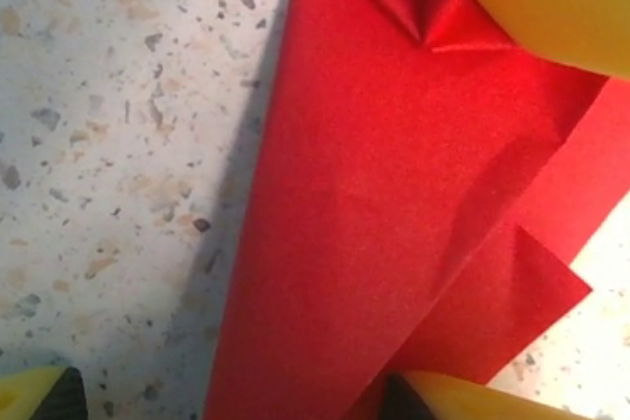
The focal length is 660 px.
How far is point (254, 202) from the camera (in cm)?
8.5
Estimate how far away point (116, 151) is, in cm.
9.0
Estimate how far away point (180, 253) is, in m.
0.092
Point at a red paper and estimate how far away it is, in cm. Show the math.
Position in the image: (437, 173)
Edge pixels: (265, 138), (606, 210)
Size in the image = sqrt((606 - 265)^2 + (210 - 138)^2) = 349 px
Real size ≈ 4.7 cm
Distance = focal length * real size / size in the image = 660 * 4.7 / 349 = 8.9 cm
